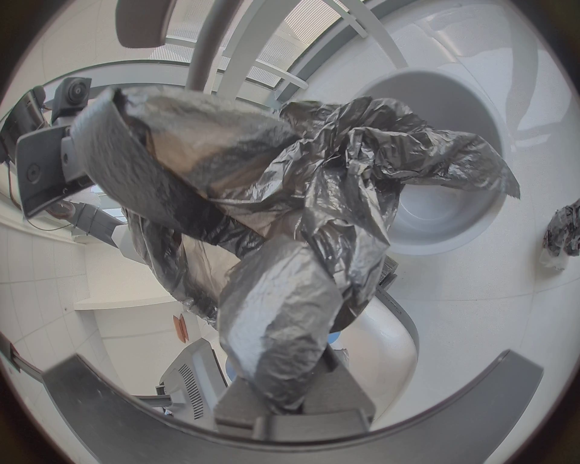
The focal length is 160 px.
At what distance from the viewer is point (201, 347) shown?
0.219 m

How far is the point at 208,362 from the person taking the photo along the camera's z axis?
0.196 m

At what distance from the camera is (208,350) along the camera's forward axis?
0.215 meters
